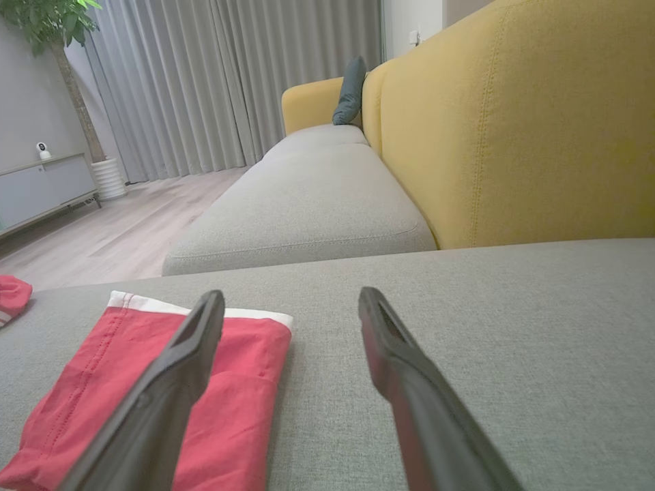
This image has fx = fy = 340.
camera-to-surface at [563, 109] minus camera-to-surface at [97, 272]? -102.2 centimetres
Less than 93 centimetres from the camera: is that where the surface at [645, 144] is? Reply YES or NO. YES
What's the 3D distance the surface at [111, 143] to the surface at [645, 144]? 441.7 centimetres
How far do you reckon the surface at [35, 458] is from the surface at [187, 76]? 409.0 centimetres
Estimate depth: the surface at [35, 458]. 16.0 centimetres
